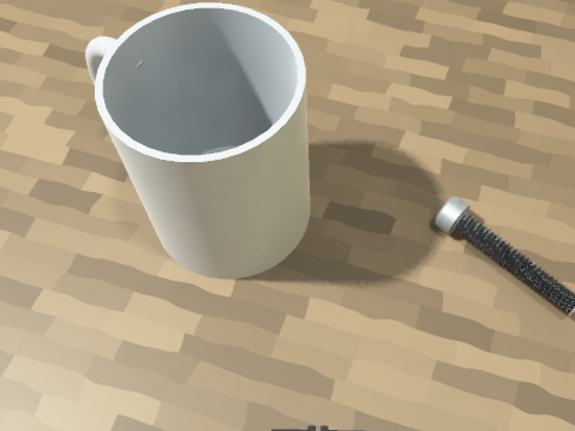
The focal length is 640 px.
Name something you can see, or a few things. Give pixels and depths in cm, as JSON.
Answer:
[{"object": "mug", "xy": [204, 108], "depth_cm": 33.0}, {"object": "bolt", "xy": [503, 253], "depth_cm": 31.0}]

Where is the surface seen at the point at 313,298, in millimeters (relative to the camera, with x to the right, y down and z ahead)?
(13, 41, 317)

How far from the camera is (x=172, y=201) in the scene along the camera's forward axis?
26.4cm

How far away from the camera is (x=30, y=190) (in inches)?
14.06

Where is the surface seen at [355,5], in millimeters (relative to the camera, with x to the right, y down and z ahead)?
(45, -138, 418)

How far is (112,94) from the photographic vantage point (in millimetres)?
267

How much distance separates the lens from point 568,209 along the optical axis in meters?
0.335

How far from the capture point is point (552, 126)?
14.26 inches

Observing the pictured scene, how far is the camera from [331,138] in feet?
1.198

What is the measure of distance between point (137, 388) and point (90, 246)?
80mm

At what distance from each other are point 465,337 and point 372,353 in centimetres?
4.5

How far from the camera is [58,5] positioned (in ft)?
1.405

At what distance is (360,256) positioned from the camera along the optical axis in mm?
327
